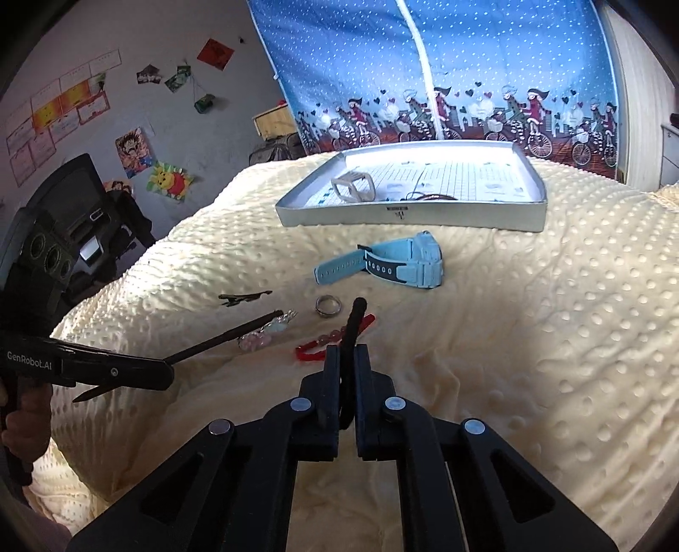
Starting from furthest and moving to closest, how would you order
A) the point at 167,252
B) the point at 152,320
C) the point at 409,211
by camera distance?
1. the point at 167,252
2. the point at 409,211
3. the point at 152,320

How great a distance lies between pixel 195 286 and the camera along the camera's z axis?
0.886 ft

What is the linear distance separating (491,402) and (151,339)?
0.840 feet

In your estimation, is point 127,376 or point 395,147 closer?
point 127,376

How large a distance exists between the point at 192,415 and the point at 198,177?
235.2 centimetres

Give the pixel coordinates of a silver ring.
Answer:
(328,306)

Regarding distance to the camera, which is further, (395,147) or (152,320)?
(395,147)

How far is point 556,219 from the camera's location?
20.9cm

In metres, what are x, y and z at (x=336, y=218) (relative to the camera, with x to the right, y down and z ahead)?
(-0.006, -0.084, 0.314)

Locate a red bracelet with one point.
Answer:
(313, 348)

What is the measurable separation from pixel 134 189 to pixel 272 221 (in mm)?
1983

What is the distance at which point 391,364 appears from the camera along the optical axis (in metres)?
0.148

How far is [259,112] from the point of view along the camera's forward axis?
218.1cm

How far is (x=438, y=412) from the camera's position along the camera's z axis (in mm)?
119

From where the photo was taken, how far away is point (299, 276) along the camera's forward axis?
26.7 cm

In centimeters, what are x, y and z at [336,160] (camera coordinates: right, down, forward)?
(-1.0, -25.5, 48.6)

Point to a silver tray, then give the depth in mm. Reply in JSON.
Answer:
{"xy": [403, 217], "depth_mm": 274}

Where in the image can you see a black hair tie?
[356,314]

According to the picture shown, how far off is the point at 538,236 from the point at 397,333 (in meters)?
0.193

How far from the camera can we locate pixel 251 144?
7.319ft

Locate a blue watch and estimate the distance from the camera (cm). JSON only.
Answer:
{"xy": [403, 263], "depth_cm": 20.9}

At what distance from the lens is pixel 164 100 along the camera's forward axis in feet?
4.546
